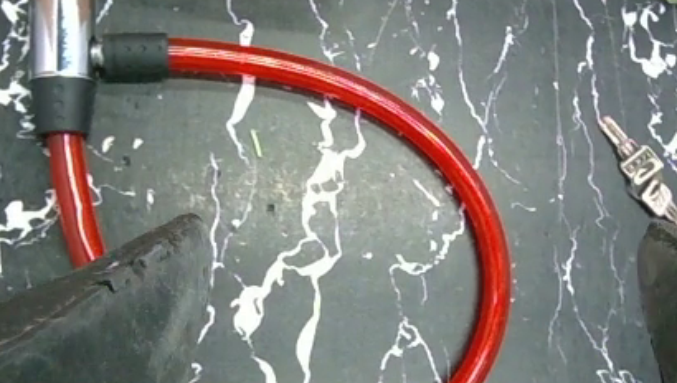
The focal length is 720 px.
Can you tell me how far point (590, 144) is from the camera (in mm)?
365

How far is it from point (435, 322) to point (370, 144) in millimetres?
89

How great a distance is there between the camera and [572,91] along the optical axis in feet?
1.203

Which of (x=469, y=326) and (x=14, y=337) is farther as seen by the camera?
(x=469, y=326)

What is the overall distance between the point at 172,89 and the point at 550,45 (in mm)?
193

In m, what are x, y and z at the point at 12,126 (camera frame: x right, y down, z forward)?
(-0.130, -0.027, 0.306)

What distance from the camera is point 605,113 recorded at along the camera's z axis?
369mm

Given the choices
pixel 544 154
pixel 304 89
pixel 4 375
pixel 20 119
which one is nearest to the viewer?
pixel 4 375

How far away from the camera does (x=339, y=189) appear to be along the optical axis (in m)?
0.333

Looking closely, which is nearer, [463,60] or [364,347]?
[364,347]

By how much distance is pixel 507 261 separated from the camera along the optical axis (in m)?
0.337

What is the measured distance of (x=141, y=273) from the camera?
4.69 inches

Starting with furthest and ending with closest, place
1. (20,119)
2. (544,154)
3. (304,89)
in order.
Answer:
(544,154)
(304,89)
(20,119)

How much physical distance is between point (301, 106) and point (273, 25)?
40 mm

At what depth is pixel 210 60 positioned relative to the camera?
0.312 meters

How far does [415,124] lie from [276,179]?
0.224 ft

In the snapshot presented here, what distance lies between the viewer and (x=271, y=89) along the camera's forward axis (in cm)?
33.1

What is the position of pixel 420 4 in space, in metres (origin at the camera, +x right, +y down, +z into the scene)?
(0.042, -0.094, 0.353)

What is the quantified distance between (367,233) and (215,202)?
0.069 metres

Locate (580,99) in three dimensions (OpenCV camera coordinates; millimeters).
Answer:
(130, -49, 367)

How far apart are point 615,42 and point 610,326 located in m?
0.154

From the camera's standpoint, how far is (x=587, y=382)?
0.349 m
